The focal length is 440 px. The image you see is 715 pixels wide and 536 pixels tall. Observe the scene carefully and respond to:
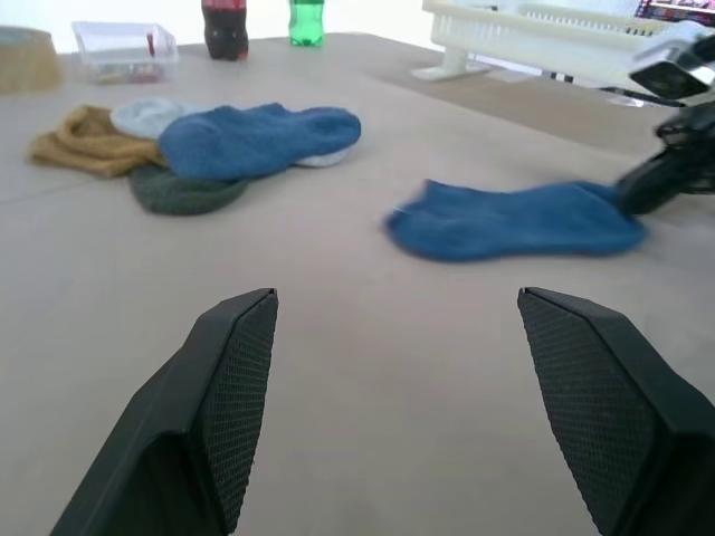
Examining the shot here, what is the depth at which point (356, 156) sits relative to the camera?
1.246 ft

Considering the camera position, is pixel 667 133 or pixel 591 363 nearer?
pixel 591 363

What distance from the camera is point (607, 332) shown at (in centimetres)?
7.3

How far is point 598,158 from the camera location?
0.421 metres

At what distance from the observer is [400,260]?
257 mm

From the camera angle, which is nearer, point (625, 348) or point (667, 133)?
point (625, 348)

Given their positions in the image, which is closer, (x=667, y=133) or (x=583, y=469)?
(x=583, y=469)

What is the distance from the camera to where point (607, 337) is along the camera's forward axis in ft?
0.234

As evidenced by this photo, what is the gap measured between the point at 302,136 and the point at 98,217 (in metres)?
0.160

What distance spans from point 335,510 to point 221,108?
1.035 ft

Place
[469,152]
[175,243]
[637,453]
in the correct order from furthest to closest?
[469,152], [175,243], [637,453]

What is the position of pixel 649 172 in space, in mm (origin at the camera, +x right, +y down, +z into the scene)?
(201, -68, 303)

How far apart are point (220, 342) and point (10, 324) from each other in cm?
17.9

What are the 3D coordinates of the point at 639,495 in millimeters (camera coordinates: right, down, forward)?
(40, 32, 62)

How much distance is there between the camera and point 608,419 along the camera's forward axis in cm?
6.9

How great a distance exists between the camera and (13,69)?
0.438 m

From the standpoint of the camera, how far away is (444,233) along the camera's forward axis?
270 millimetres

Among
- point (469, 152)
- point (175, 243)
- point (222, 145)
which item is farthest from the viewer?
point (469, 152)

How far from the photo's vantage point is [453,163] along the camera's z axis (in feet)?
1.253

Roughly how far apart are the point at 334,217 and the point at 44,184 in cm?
20.4

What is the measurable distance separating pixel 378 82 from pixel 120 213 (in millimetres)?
433

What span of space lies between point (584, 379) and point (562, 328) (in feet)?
0.037

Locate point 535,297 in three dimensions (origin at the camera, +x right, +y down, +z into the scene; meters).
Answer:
(0.038, 0.006, 0.095)
